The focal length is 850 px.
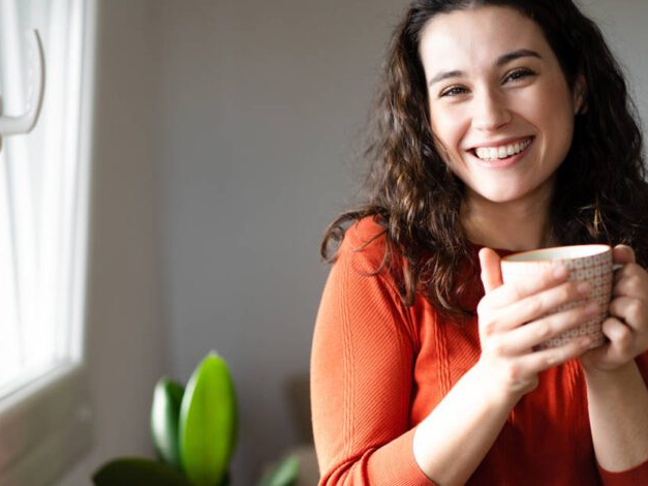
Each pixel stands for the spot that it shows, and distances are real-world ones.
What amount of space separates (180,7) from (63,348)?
1165 millimetres

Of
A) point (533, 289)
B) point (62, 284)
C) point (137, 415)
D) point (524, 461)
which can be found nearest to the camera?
point (533, 289)

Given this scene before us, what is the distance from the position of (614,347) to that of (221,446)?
4.10 feet

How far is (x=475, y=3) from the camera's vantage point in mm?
1113

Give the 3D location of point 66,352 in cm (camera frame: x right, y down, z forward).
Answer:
(-59, 25, 197)

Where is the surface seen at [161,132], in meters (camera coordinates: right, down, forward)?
(-0.50, -0.34, 2.61)

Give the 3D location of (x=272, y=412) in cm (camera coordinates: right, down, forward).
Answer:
(-16, 53, 264)

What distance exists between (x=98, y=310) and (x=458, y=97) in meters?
1.26

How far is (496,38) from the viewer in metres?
1.09

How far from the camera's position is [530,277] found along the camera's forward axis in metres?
0.77

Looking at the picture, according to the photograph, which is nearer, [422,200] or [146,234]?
[422,200]

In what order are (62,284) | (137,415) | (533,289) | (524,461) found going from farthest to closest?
(137,415)
(62,284)
(524,461)
(533,289)

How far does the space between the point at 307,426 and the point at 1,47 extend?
1.44 m

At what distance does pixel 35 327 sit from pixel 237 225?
0.85 meters

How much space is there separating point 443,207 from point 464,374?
0.27 metres

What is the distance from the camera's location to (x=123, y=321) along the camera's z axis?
2272mm

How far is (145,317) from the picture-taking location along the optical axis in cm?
245

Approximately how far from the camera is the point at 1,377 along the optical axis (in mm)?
1698

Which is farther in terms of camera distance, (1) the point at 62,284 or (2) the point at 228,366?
(2) the point at 228,366

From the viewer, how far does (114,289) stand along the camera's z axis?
2.19m

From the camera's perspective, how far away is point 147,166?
2479 mm

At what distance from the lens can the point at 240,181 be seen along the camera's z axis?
2608 millimetres

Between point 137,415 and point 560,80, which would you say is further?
point 137,415
